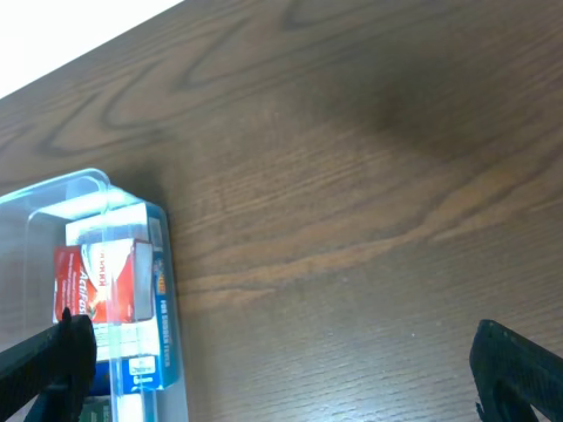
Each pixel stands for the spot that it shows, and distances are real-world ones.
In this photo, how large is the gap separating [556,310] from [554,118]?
5.82 inches

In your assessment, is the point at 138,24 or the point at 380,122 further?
the point at 138,24

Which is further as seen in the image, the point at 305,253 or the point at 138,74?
the point at 138,74

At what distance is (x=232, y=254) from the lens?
1.189 feet

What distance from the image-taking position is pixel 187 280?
37.3 cm

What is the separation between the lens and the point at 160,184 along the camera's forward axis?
0.403 metres

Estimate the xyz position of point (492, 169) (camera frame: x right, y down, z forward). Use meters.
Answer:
(0.170, -0.034, 0.305)

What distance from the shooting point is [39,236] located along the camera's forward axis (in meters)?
0.367

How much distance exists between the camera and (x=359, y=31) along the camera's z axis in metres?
0.363

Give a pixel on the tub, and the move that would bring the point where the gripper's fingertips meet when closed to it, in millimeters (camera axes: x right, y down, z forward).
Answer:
[41, 194], offset (-211, -49, 238)

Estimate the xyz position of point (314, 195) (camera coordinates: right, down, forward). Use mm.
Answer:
(31, -14, 348)

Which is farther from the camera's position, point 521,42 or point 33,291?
point 33,291

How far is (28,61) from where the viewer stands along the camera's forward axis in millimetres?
461

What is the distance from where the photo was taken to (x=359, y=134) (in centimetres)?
34.5

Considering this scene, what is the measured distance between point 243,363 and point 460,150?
26.3 cm

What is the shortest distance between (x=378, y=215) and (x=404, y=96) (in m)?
0.110

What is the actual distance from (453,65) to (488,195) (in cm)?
11.9

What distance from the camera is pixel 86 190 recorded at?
334 mm
